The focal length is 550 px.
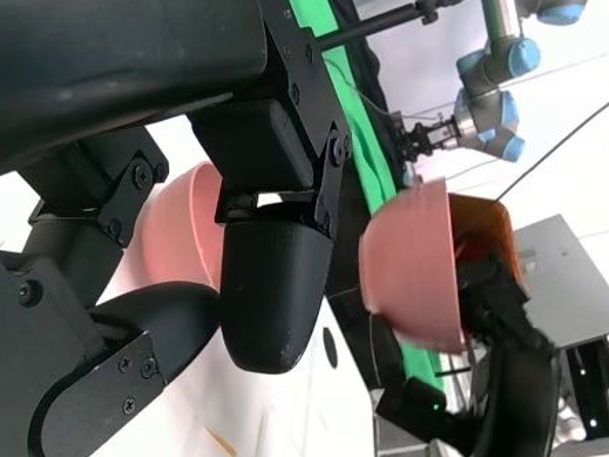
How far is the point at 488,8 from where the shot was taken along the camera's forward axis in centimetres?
122.2

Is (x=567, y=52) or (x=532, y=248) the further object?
(x=567, y=52)

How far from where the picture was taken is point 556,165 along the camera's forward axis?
7.180ft

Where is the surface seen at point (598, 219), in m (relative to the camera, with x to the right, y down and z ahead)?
(1.207, -0.037, 2.290)

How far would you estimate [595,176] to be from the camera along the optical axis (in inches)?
86.47

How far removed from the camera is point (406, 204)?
35.7 cm

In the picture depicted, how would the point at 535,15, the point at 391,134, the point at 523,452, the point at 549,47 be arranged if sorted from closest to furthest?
1. the point at 523,452
2. the point at 391,134
3. the point at 535,15
4. the point at 549,47

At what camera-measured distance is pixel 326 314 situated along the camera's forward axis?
79.4 cm

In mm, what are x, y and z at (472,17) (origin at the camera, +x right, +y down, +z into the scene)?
(571, -722, 1870)

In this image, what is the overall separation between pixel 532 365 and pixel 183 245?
20.3 cm

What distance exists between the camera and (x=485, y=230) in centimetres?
116.5

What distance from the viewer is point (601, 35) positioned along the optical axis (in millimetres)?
1946

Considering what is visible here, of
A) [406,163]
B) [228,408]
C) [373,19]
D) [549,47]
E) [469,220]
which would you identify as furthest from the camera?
[549,47]

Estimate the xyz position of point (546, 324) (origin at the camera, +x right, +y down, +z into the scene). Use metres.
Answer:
(0.638, 0.253, 1.473)

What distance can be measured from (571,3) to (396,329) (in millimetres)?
1567

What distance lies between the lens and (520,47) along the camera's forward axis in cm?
118.0

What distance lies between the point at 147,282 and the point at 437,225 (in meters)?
0.190

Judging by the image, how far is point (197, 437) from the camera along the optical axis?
1.205 feet

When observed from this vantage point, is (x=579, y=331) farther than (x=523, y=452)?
Yes

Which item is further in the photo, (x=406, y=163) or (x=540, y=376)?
(x=406, y=163)

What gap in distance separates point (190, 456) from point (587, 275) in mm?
1434

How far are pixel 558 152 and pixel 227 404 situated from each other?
2077mm

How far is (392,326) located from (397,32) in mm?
1758
